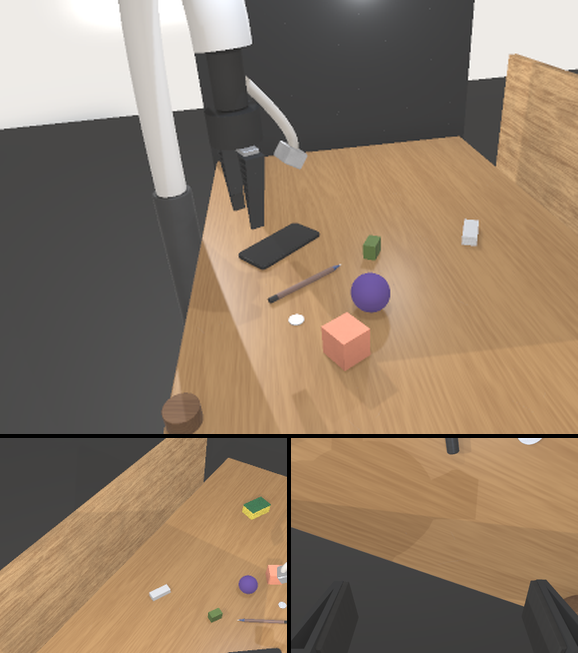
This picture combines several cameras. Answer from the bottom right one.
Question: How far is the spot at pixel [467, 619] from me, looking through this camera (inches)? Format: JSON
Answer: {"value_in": 59.8}

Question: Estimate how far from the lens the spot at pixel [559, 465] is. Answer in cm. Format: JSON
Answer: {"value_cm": 21.0}

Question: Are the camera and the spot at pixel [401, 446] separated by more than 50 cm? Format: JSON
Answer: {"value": false}

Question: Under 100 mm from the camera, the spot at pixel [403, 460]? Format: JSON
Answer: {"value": false}

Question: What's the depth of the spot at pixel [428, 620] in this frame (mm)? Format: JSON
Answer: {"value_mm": 1535}

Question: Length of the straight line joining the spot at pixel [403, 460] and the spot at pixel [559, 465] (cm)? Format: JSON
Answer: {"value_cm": 12.6}

